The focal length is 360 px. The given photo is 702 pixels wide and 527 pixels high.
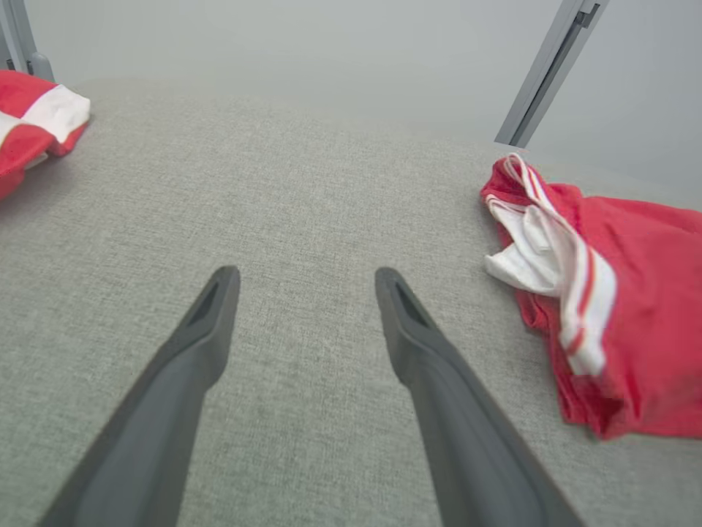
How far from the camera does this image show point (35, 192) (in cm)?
20.6

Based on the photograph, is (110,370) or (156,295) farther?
(156,295)

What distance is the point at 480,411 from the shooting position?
65mm

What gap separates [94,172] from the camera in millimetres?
231

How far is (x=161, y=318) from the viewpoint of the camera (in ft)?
0.537

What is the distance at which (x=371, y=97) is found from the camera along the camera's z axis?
0.688 m

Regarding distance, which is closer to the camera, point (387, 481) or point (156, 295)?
point (387, 481)

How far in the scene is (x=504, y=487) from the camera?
0.055 m

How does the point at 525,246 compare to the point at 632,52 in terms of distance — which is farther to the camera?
the point at 632,52

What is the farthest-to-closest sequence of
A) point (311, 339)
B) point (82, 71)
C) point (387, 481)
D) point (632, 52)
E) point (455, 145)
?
point (82, 71) → point (632, 52) → point (455, 145) → point (311, 339) → point (387, 481)

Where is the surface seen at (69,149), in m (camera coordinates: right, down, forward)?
(-0.210, -0.085, 0.245)

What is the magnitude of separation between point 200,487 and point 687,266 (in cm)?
25.6

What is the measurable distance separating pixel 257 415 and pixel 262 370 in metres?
0.019

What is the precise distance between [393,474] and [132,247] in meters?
0.172

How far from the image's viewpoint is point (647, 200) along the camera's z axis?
361 mm

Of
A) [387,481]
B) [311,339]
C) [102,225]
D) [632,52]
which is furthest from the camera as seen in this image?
[632,52]

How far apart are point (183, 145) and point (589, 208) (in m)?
0.291

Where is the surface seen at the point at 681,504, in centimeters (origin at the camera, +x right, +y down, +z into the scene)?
(13.8, 10.1, 15.4)

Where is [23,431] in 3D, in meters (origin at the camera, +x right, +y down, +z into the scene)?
(-0.124, 0.064, 0.123)

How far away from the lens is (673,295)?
18.2 cm

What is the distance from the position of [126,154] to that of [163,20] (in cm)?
58.6

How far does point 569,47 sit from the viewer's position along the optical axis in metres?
0.609

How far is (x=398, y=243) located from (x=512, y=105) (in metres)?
0.585
